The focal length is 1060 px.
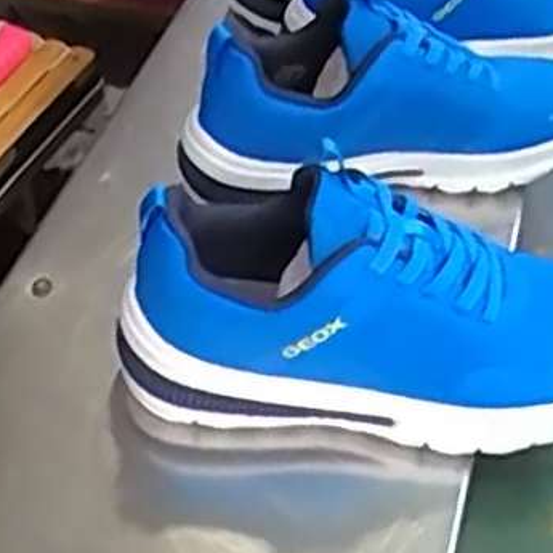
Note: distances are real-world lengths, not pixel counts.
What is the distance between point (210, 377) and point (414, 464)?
0.112 m

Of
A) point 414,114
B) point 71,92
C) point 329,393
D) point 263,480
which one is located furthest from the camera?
point 71,92

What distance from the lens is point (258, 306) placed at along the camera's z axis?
46.6cm

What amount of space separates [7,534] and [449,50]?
1.099 ft

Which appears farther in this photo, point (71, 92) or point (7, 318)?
point (71, 92)

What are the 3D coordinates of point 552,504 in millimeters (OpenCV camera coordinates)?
(136, 113, 536)

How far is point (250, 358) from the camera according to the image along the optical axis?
0.477 meters

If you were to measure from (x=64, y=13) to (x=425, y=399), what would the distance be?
0.976 m

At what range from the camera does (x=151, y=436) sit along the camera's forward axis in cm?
52.9

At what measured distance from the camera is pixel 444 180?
638mm

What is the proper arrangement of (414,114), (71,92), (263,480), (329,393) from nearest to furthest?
(329,393), (263,480), (414,114), (71,92)

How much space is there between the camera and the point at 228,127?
0.571m

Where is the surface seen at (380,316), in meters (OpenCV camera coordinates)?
(0.046, 0.018, 0.471)

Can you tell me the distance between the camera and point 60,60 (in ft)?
3.568

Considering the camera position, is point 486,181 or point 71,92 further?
point 71,92

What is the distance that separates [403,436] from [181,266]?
13.7 cm

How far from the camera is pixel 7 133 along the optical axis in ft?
3.325

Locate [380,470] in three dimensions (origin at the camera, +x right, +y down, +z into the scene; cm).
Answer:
(5.1, 9.6, 52.7)

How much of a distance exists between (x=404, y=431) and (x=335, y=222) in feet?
0.382

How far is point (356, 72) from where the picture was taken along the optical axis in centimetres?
57.7

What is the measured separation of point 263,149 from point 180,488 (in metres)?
0.186

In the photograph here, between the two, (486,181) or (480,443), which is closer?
(480,443)

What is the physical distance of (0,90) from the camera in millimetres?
1062
